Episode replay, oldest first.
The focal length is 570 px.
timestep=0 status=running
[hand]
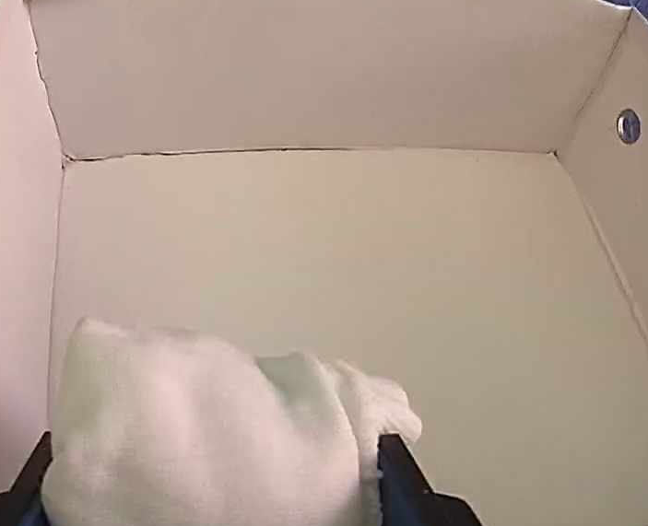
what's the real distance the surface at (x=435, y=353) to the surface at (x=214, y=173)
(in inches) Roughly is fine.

The distance from the surface at (x=435, y=353) to the surface at (x=214, y=173) is 5 inches.

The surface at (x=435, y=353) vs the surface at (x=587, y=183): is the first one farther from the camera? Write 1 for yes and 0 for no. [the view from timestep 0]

0

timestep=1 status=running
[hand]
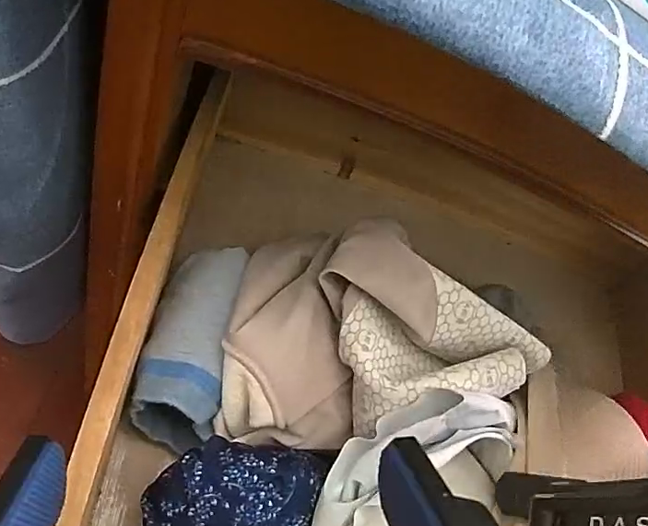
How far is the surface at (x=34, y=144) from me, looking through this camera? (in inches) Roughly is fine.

As far as I can tell, the surface at (x=34, y=144) is 8 inches from the camera.

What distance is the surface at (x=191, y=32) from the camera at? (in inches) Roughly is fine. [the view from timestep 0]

The surface at (x=191, y=32) lies at roughly 8 inches from the camera.

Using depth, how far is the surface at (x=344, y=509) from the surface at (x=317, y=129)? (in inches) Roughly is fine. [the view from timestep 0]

The vector from the surface at (x=344, y=509) to the surface at (x=317, y=129) has a length of 8 inches.

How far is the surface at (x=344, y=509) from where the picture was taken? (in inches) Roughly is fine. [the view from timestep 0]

The surface at (x=344, y=509) is at a depth of 4 inches.

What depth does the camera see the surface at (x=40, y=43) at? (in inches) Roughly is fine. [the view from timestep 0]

The distance from the camera to the surface at (x=40, y=43) is 8 inches.

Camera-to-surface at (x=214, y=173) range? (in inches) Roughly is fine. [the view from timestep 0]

The surface at (x=214, y=173) appears at a camera distance of 10 inches.

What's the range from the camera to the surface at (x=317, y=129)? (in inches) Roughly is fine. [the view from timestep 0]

In camera coordinates, the surface at (x=317, y=129) has a depth of 11 inches.

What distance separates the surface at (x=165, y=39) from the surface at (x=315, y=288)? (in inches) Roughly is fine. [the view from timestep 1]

The 3D distance between the surface at (x=165, y=39) and the surface at (x=315, y=288) comes to 5 inches.

